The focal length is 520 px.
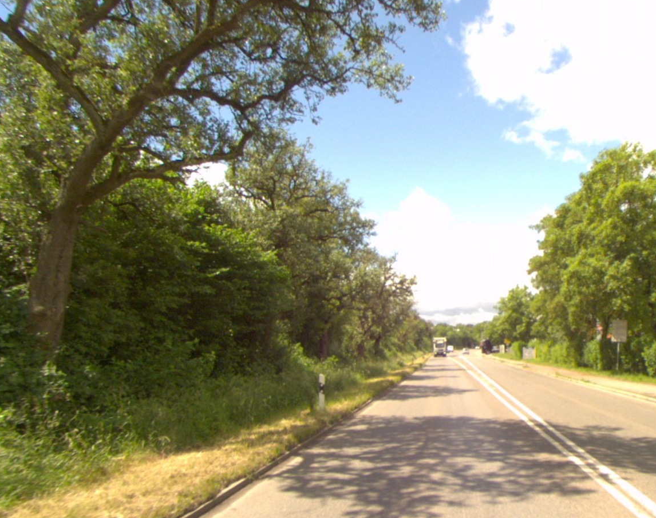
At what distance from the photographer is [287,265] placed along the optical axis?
21.3 m

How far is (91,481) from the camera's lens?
706 centimetres

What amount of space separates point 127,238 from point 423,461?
9.24m

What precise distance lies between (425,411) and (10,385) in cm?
909

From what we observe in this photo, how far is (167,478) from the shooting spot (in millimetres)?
7089

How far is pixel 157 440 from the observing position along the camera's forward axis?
905cm

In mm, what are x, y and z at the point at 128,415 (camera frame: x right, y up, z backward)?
(-3313, -2748, -9647)

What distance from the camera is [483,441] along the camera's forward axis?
8459 mm

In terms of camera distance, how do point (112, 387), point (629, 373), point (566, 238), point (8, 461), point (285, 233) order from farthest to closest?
point (566, 238)
point (629, 373)
point (285, 233)
point (112, 387)
point (8, 461)

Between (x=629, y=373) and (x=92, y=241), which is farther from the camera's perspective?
(x=629, y=373)

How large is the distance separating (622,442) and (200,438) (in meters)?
7.74

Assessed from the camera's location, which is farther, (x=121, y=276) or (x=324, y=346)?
(x=324, y=346)

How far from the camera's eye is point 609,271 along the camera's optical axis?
23.6m

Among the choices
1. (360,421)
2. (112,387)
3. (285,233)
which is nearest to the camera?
(112,387)

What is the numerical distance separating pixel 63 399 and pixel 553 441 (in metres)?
7.89

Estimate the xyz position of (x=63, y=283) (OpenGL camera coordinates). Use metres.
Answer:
(-4.22, -0.51, -9.98)

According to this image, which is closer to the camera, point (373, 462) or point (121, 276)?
point (373, 462)

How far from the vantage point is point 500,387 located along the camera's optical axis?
1931 centimetres

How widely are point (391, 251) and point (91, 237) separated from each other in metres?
30.4

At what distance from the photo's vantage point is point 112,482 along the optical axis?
742 cm

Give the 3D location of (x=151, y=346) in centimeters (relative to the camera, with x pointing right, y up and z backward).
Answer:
(-401, -216, -1353)

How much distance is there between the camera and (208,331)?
15034mm

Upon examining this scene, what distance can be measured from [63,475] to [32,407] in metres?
1.33
